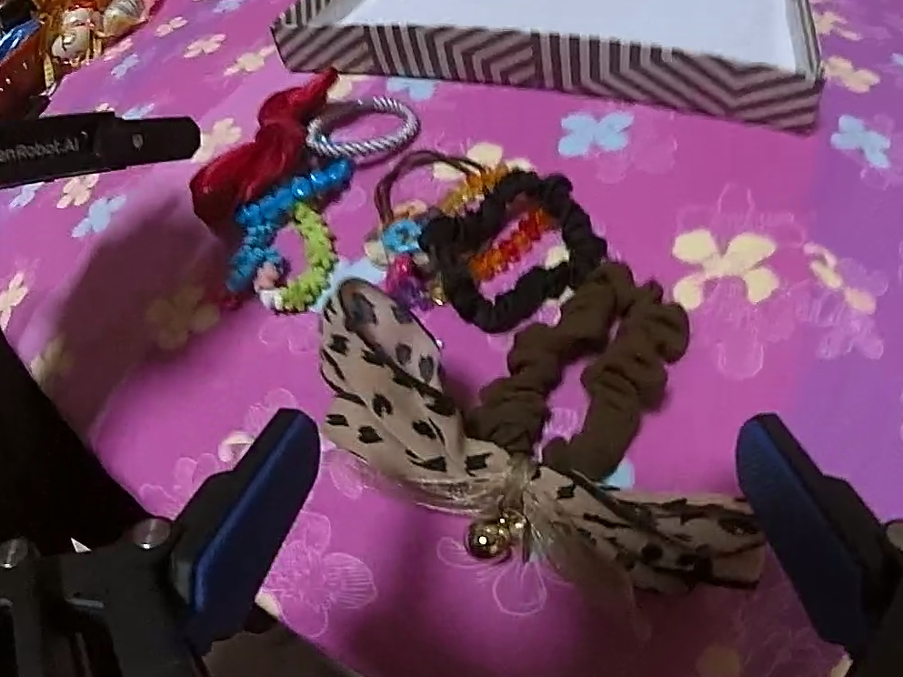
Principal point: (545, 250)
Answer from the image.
how far is the jewelry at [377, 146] from the camera along each axis (x right, y down, z forward)? give three numbers in meters.
-0.071, -0.056, 0.261
